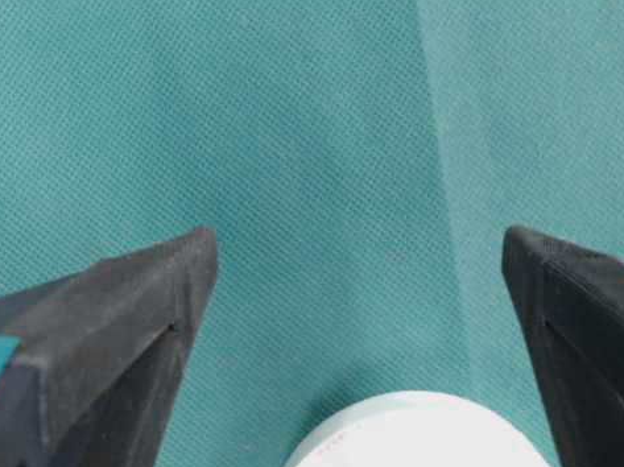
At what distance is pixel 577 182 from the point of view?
205mm

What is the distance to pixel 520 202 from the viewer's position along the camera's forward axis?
0.206 meters

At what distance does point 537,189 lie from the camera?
206mm

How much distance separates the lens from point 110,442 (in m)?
0.130

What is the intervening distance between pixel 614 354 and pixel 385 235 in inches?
3.89

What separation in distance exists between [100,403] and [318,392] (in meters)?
0.083

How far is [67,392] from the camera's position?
100 millimetres

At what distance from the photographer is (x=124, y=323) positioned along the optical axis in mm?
118

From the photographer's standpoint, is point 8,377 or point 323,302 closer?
point 8,377

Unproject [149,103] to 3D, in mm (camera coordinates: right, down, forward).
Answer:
(-40, -32, 207)

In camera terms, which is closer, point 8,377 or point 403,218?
point 8,377

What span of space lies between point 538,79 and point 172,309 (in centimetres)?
11.3

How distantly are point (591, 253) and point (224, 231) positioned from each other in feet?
0.316

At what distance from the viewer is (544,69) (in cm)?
20.4

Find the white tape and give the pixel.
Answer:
(416,445)

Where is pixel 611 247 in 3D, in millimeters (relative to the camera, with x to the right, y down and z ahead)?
(74, 3, 206)

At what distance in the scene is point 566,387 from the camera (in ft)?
0.443
